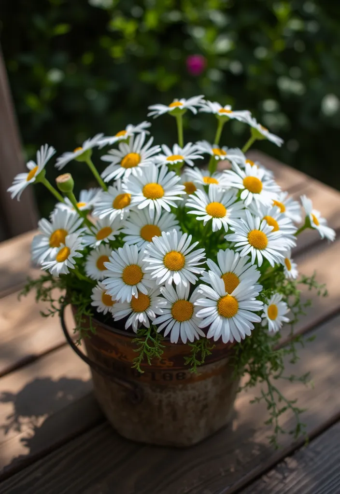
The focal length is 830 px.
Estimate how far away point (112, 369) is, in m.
0.697
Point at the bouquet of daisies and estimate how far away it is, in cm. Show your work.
Location: (174, 237)
Edges: (11, 189), (315, 283)
Size in pixels = √((315 - 11)² + (283 - 189)²) = 318 px
True size ≈ 25.5 cm
Depth = focal length · true size / size in pixels = 830 · 25.5 / 318 = 66.6 cm
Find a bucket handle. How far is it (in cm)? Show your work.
Location: (102, 370)
Edges: (59, 315), (139, 402)
Size in pixels = √((139 - 59)² + (402 - 315)²) = 118 px
True size ≈ 10.0 cm
Depth = focal length · true size / size in pixels = 830 · 10.0 / 118 = 70.3 cm
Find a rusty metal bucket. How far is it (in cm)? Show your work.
Location: (158, 389)
Edges: (66, 337), (231, 414)
Size in pixels = √((231 - 66)² + (414 - 337)²) = 182 px
True size ≈ 15.5 cm
Depth = focal length · true size / size in pixels = 830 · 15.5 / 182 = 70.7 cm
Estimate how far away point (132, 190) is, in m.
0.655
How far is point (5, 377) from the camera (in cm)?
80.1
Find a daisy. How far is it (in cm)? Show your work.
Location: (228, 309)
Edges: (204, 284), (250, 333)
Size in pixels = √((250 - 204)² + (333 - 284)²) = 67 px
True size ≈ 5.0 cm
Depth = focal length · true size / size in pixels = 830 · 5.0 / 67 = 61.9 cm
